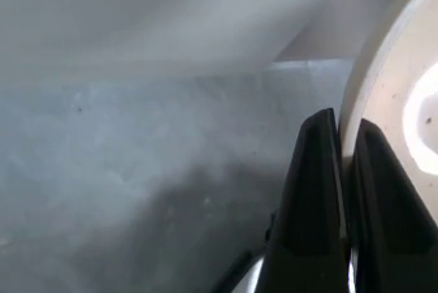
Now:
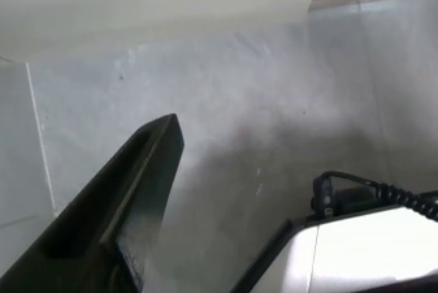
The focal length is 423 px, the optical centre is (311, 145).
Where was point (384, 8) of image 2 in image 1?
[328, 66]
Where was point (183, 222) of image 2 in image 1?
[131, 254]
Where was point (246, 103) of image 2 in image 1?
[200, 142]
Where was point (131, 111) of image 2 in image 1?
[87, 143]
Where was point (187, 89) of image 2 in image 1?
[145, 125]
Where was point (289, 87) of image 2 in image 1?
[241, 130]
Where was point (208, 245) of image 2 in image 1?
[154, 278]
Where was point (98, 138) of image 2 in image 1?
[48, 168]
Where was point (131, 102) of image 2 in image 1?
[87, 134]
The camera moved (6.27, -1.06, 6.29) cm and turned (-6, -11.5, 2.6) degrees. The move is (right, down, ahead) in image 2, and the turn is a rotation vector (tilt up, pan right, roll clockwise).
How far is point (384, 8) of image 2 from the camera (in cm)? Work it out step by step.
Match in image 1: (328, 66)
Lens distortion: small
Corrected for the turn = (328, 66) rotated by (6, 11.5, -2.6) degrees = (412, 13)
Disparity in x = 412 - 384 = 28 px
Pixels from centre = 412 - 311 = 101 px
Depth = (focal length * move right - pixels from centre * move ahead) / disparity = (423 * 6.27 - 101 * 6.29) / 28 = (2652.21 - 635.29) / 28 = 2016.92 / 28 = 72.0 cm
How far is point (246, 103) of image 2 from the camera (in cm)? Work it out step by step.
Match in image 1: (200, 142)
Lens distortion: small
Corrected for the turn = (200, 142) rotated by (6, 11.5, -2.6) degrees = (286, 101)
Disparity in x = 286 - 246 = 40 px
Pixels from centre = 286 - 311 = -25 px
Depth = (focal length * move right - pixels from centre * move ahead) / disparity = (423 * 6.27 - (-25) * 6.29) / 40 = (2652.21 - (-157.25)) / 40 = 2809.46 / 40 = 70.2 cm
